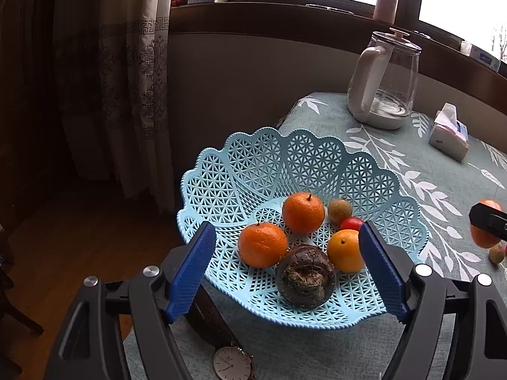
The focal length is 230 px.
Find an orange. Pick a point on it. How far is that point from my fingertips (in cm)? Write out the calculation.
Where the fingertips would meet: at (285, 225), depth ≈ 13.1 cm
Orange: at (261, 243), depth ≈ 16.4 cm
Forward = object depth − fingertip depth = 16.4 − 13.1 = 3.3 cm
Right of the fingertips ≈ -1.8 cm
Down from the fingertips ≈ 2.3 cm
Distance = √(forward² + right² + down²) = √(3.3² + (-1.8)² + 2.3²) = 4.4 cm
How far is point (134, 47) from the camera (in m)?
0.628
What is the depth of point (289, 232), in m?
0.214
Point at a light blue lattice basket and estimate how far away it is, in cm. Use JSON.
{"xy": [238, 185], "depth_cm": 23.2}
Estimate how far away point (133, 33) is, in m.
0.595
